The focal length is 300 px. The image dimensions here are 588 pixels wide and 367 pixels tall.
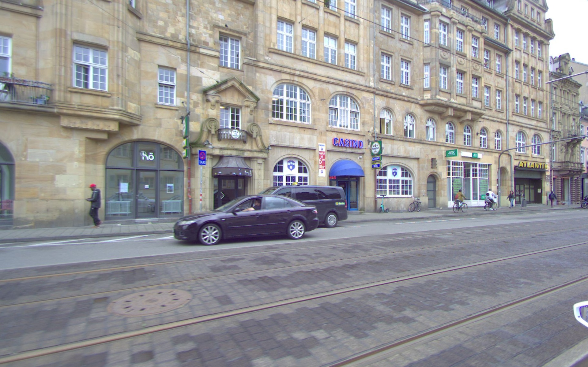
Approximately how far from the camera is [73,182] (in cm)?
1256

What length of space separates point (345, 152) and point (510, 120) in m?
22.0

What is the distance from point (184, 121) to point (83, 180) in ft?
15.9

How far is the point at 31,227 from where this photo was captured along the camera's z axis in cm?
1145

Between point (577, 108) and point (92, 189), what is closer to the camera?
point (92, 189)

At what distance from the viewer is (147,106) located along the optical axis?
14.3m

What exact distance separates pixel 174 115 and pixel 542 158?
4013cm

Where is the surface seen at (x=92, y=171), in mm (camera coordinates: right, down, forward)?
(-8897, -593, 13131)

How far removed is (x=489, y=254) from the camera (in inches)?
251

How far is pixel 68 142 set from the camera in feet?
40.9

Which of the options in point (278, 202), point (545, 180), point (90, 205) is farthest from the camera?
point (545, 180)

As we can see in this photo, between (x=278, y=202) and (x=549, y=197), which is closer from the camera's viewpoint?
(x=278, y=202)

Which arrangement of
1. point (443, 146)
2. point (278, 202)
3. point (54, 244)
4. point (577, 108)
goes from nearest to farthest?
1. point (54, 244)
2. point (278, 202)
3. point (443, 146)
4. point (577, 108)

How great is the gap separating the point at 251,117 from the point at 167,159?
6.69 m

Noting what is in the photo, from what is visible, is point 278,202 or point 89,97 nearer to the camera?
point 278,202

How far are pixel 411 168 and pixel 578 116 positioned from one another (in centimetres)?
3425

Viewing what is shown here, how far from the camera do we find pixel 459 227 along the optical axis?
11.3 metres

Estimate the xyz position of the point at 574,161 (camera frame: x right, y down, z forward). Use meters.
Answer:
(34.58, -2.95, 37.52)

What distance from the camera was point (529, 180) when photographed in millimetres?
36514

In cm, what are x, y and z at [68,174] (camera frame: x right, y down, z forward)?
(-942, -47, 1246)

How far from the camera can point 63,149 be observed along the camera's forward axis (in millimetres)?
12376

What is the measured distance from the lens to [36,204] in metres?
11.9

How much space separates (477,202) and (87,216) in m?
30.2
